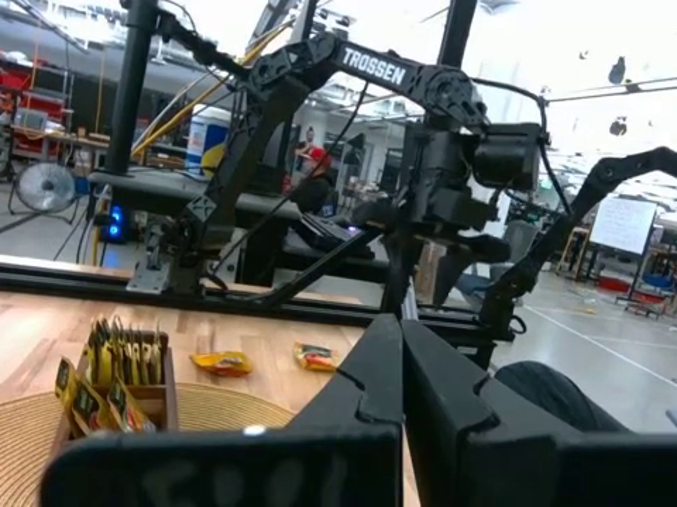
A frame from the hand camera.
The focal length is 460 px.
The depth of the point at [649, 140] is 422.9 centimeters.
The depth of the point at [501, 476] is 4.9 centimeters.
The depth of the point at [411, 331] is 9.4 centimeters.
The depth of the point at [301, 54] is 63.4 centimeters.
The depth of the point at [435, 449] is 7.3 centimeters.
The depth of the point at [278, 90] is 63.4 centimeters.
